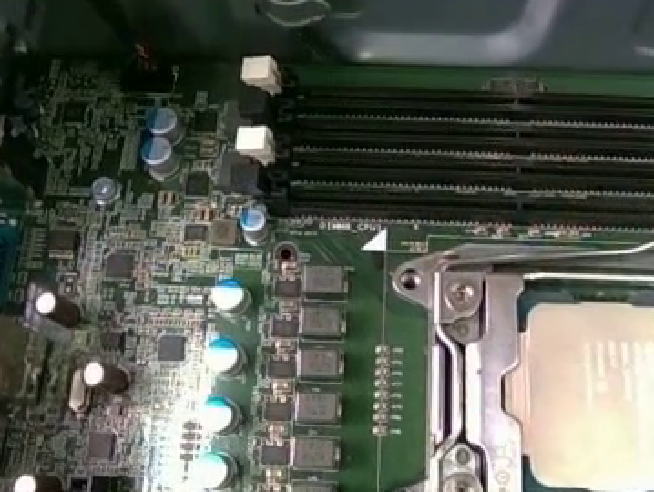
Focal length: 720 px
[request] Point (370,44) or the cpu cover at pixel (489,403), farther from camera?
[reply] Farther: point (370,44)
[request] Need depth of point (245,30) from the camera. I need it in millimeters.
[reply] About 195 millimeters.
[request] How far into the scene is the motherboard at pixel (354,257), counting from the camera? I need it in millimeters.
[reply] The depth is 186 millimeters.
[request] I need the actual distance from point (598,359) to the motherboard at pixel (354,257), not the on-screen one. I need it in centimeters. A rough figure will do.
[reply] Estimated: 6 centimeters.
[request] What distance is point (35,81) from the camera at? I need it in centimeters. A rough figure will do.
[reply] Depth: 21 centimeters.
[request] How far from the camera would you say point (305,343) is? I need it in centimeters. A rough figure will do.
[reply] Estimated at 18 centimeters.
